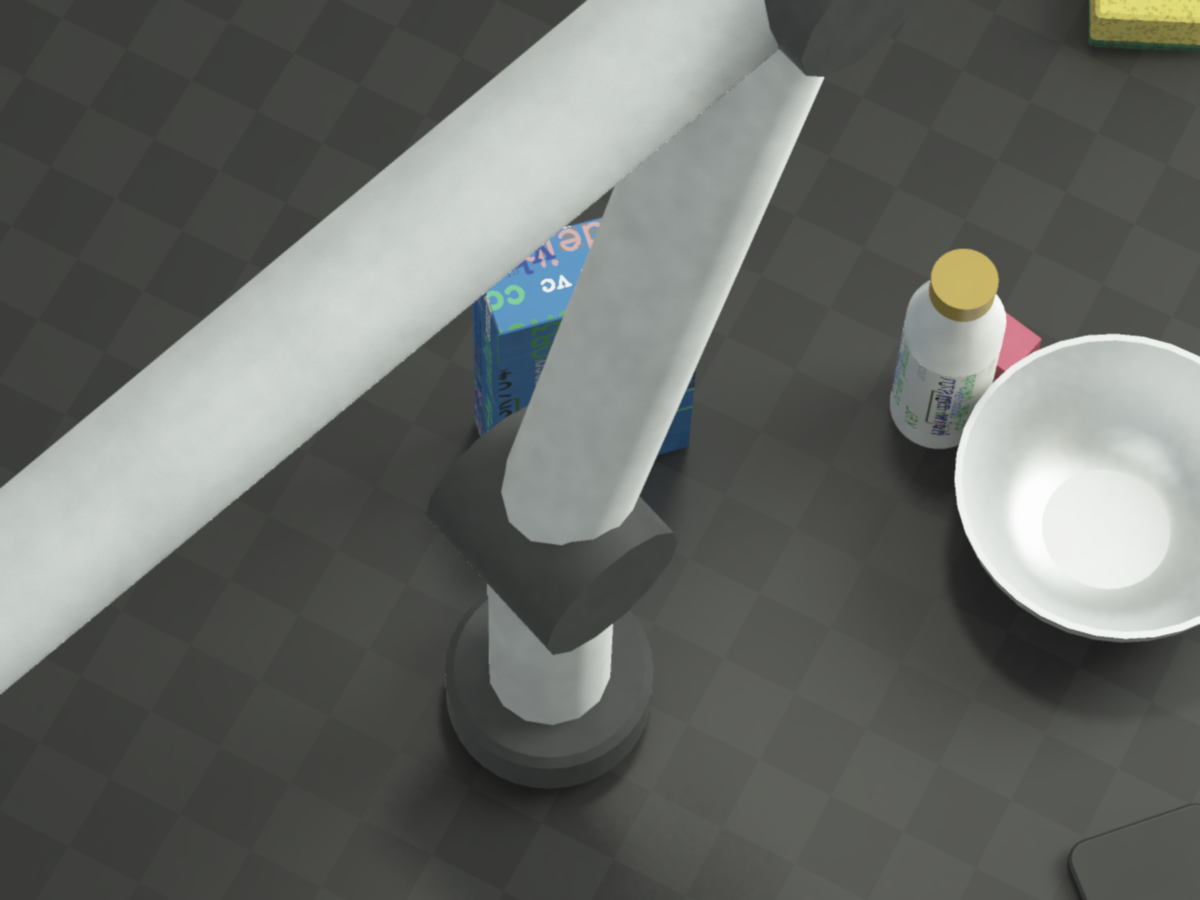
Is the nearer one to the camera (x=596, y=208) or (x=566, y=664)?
(x=566, y=664)

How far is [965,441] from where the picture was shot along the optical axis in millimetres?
1958

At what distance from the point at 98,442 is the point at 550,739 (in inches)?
19.29

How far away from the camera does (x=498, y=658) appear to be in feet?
6.175

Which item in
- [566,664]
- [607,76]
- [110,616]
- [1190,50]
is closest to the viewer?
[607,76]

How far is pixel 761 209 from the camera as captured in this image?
5.200 ft

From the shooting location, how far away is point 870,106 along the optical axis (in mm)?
2093

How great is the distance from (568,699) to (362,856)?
0.124 meters

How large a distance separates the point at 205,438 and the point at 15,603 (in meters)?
0.087

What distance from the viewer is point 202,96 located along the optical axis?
2089mm

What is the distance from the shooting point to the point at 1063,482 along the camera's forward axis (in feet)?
6.592

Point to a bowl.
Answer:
[1090, 486]

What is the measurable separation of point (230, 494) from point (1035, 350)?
0.637 meters

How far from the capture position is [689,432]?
200.2 centimetres

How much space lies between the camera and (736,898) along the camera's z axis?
1.928 meters

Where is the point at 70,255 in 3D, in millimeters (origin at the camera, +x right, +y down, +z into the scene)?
(-254, -93, 2053)

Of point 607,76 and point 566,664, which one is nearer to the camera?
point 607,76

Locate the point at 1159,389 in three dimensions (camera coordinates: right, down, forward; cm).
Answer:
(26.2, -2.8, 199.8)
